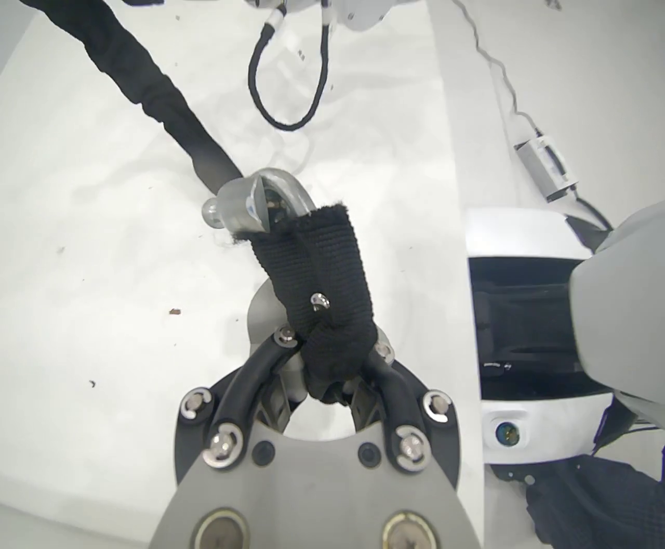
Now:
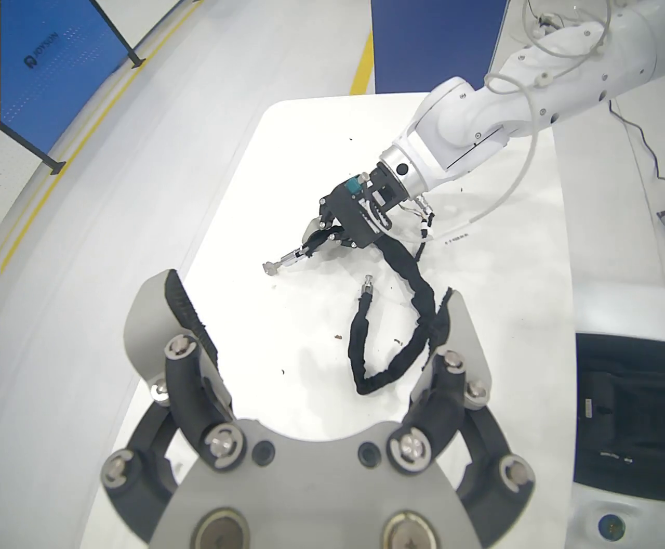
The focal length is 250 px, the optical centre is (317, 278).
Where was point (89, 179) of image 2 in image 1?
out of view
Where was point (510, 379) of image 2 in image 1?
[403, 324]
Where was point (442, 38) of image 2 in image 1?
out of view
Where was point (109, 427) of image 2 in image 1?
out of view
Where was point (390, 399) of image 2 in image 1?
hidden
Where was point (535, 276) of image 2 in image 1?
[423, 194]
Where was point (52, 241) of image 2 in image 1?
out of view
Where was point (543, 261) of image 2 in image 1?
[429, 175]
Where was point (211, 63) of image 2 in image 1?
out of view
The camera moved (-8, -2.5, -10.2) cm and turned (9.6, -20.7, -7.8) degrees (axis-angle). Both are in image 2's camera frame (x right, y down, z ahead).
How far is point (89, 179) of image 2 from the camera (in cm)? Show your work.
Match in image 1: out of view, so can't triangulate
Depth ≈ 183.7 cm
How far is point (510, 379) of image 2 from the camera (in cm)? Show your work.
Match in image 1: (403, 324)
Lens distortion: too large to triangulate
Depth ≈ 28.8 cm
